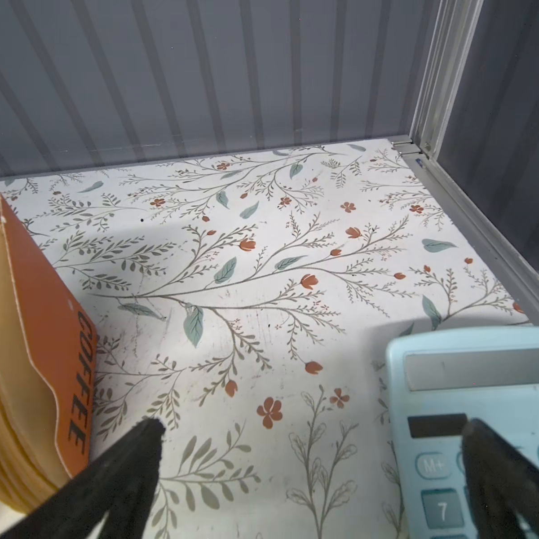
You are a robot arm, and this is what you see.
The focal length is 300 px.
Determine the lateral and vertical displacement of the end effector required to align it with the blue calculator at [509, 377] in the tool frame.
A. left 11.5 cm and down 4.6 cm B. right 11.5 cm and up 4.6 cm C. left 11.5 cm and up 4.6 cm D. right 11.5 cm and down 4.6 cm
D. right 11.5 cm and down 4.6 cm
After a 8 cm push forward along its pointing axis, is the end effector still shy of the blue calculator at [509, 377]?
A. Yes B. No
B. No
